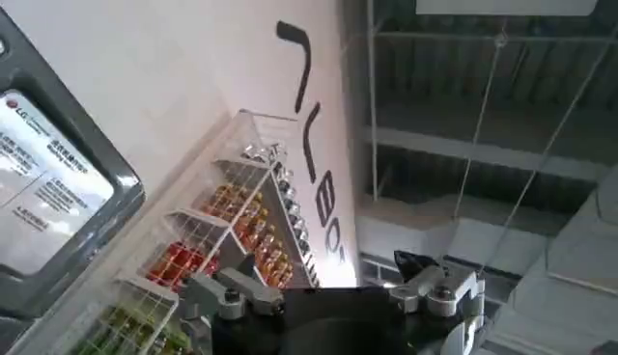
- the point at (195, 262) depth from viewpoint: 1008 millimetres
